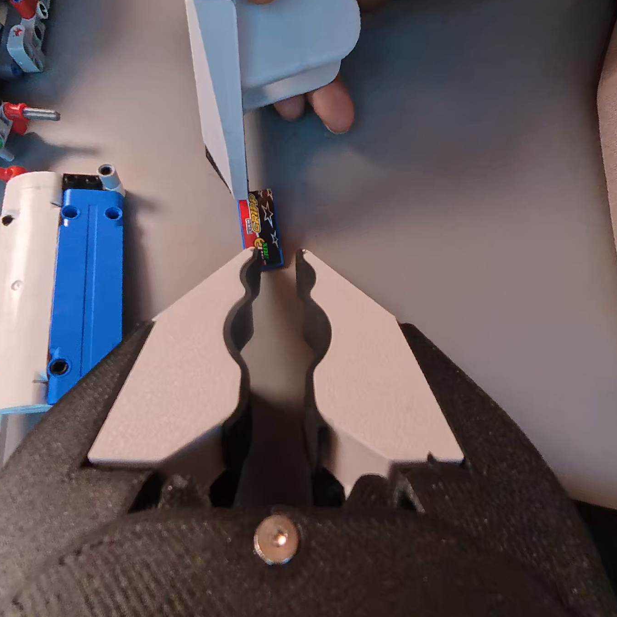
### Tell me how far into the scene the spot at pixel (615, 417) sits, measured from the camera.
A) 0.149 m
B) 0.513 m
C) 0.276 m
D) 0.080 m
A

### The spot at pixel (333, 230) — depth?
A) 0.299 m
B) 0.088 m
C) 0.048 m
D) 0.162 m
D

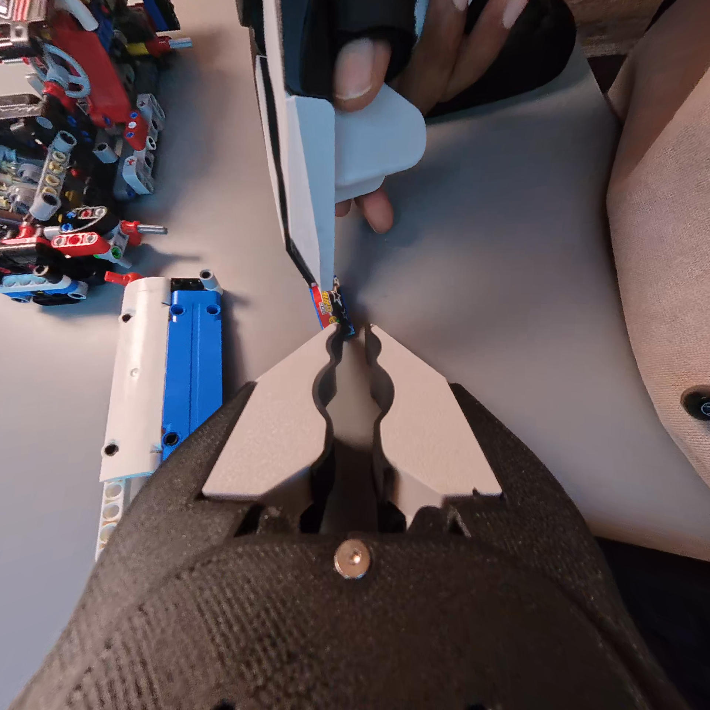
### Tell me how far into the scene the spot at pixel (649, 386) sits, measured from the camera.
A) 0.139 m
B) 0.085 m
C) 0.371 m
D) 0.227 m
A

### The spot at pixel (298, 133) — depth?
A) 0.058 m
B) 0.035 m
C) 0.097 m
D) 0.021 m
C

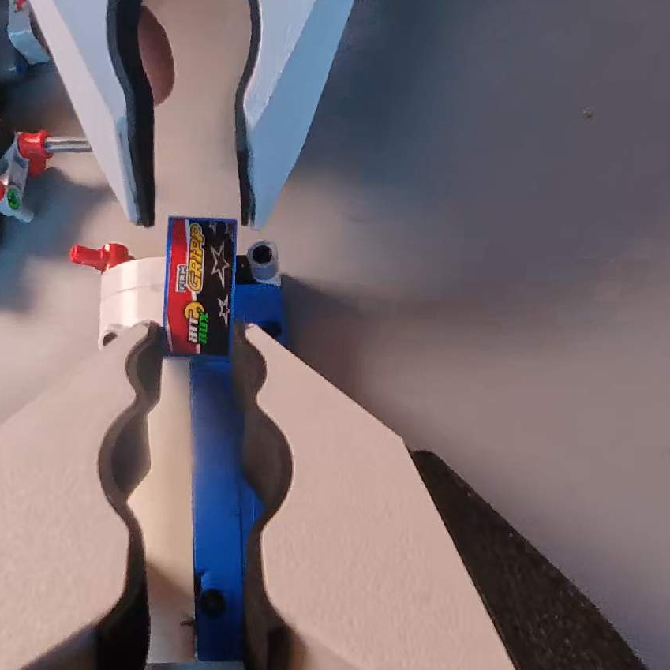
### Tell me how far into the scene the spot at pixel (22, 366) sits, measured from the camera.
A) 0.174 m
B) 0.280 m
A

### The spot at pixel (71, 290) — depth?
A) 0.092 m
B) 0.179 m
B

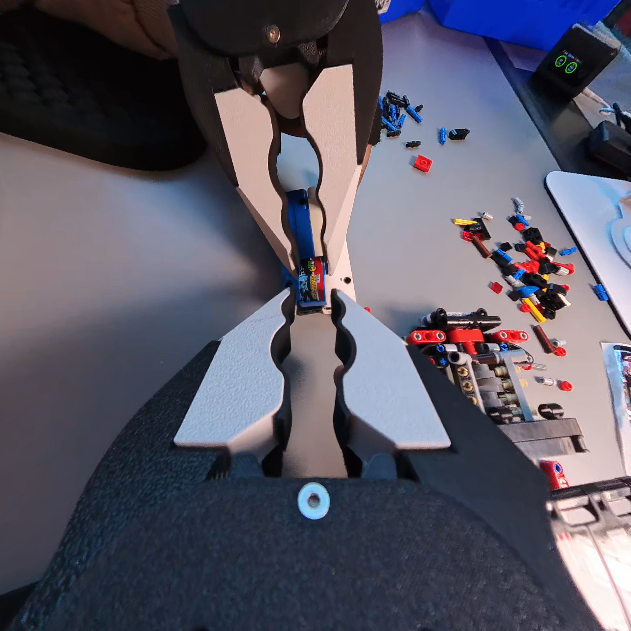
### Tell me how far into the scene the spot at pixel (317, 272) sits, measured from the camera.
A) 0.108 m
B) 0.161 m
B

### The spot at pixel (624, 337) — depth?
A) 0.058 m
B) 0.029 m
C) 0.238 m
D) 0.118 m
C

